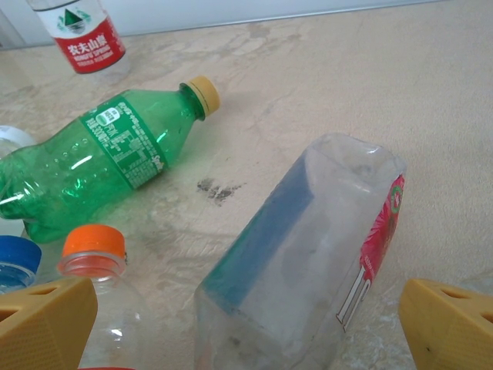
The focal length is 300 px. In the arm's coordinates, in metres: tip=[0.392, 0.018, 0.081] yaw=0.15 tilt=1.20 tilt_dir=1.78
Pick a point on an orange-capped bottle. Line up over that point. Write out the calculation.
Orange-capped bottle: pixel (96, 263)
Going straight down, the gripper lands at: (257, 316)
Gap right in the picture ≈ -0.082 m
Gap up in the picture ≈ 0.033 m
Picture right, in the arm's axes = (cos(yaw), sin(yaw)) = (cos(0.15), sin(0.15)) = (0.989, 0.149)
Picture up, in the arm's axes = (-sin(yaw), cos(yaw)) = (-0.149, 0.989)
Move = gap right × picture right + gap up × picture up = -0.082 × (0.989, 0.149) + 0.033 × (-0.149, 0.989) = (-0.086, 0.020) m
Target = tip + move = (0.392, 0.018) + (-0.086, 0.020) = (0.306, 0.038) m
Distance to move = √((-0.086)² + 0.020²) = 0.088 m
Lined up already (within 0.02 m)? 0.088 ≥ 0.02, so no
